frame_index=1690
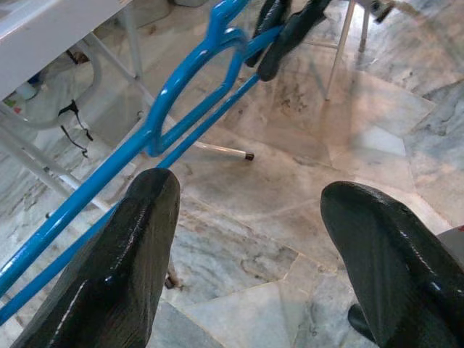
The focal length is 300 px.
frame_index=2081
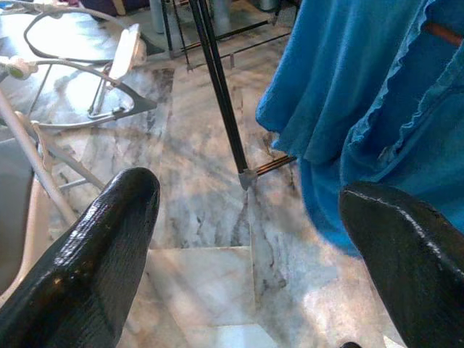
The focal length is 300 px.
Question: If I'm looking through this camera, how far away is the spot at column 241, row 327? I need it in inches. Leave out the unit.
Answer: 29.4

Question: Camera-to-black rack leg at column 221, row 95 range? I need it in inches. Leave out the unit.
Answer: 29.8

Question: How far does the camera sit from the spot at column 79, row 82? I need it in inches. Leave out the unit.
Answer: 51.6

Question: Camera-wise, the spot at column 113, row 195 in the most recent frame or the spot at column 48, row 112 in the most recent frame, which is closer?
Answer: spot at column 113, row 195 in the most recent frame

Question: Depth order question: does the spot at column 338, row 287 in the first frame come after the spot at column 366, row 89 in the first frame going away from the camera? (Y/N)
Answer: N

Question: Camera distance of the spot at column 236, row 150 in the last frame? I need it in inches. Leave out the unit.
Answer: 33.4

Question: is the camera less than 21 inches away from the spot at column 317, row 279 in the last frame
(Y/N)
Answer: N

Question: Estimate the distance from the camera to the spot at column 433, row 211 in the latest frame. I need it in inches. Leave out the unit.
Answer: 2.9

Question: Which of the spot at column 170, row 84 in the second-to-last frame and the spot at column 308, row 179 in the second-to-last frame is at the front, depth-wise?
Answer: spot at column 170, row 84 in the second-to-last frame

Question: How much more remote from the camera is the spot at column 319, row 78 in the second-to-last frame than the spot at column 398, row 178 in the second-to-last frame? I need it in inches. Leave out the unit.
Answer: 12.5

